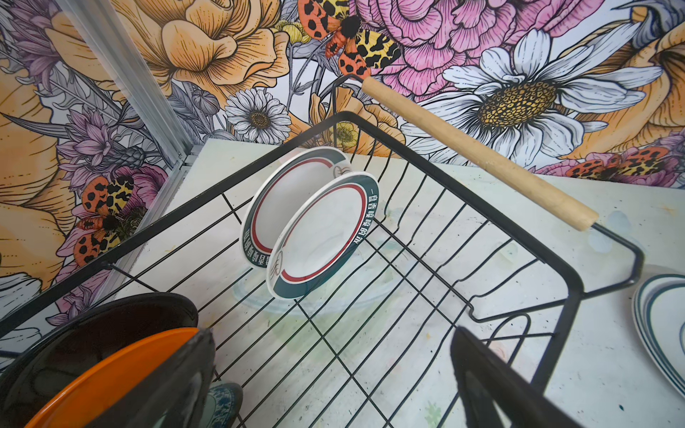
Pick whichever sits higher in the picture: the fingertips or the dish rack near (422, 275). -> the dish rack near (422, 275)
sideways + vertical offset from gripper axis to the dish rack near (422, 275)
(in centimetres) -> right 13.9 and down 16.5
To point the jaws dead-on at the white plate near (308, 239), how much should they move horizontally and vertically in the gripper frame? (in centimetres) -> left 2.8 and down 7.5
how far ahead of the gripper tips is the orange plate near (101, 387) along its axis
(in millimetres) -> 45
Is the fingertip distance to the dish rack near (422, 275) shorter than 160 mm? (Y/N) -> N
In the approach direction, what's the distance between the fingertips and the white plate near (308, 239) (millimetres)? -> 181
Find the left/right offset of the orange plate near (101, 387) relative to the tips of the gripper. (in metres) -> left 0.172
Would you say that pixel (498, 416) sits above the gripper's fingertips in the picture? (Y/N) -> N
